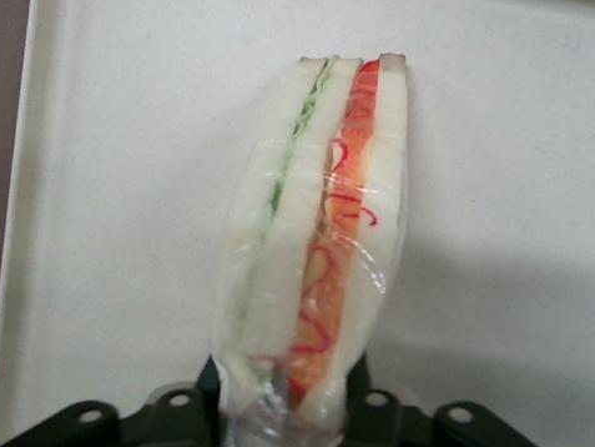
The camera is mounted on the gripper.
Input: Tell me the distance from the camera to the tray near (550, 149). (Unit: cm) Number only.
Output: 19.9
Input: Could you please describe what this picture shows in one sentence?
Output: A sandwich in clear plastic wrapping is in front of a black gripper, over a white tray-like surface.
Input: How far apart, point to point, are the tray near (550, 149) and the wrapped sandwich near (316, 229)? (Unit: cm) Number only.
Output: 12.9
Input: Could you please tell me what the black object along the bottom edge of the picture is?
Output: A robot gripper
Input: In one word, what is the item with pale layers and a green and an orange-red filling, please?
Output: Sandwich
